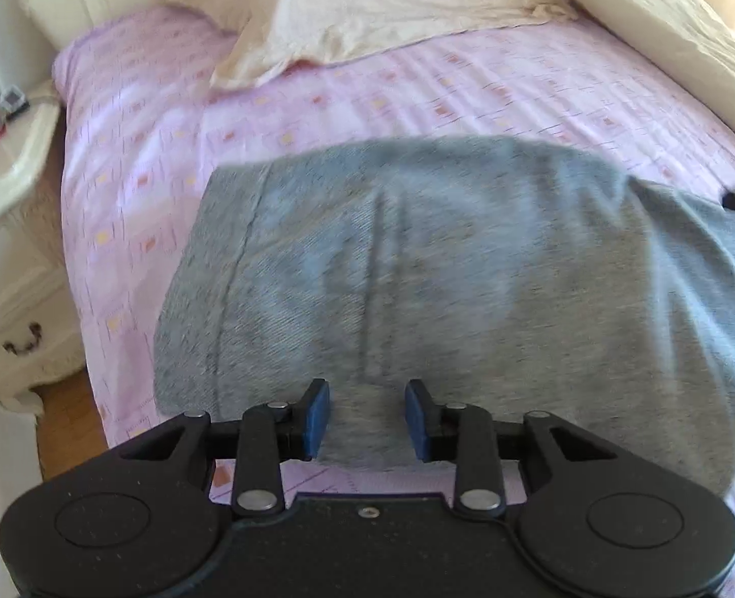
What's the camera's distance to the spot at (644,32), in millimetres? approximately 386 mm
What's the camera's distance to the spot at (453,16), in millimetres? approximately 413 mm
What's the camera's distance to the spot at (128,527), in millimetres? approximately 46 mm
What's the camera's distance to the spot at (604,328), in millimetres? approximately 170 mm
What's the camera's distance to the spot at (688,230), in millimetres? approximately 216 mm
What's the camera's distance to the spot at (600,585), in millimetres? approximately 35 mm
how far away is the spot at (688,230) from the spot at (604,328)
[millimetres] approximately 155 mm
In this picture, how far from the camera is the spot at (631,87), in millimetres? approximately 357 mm
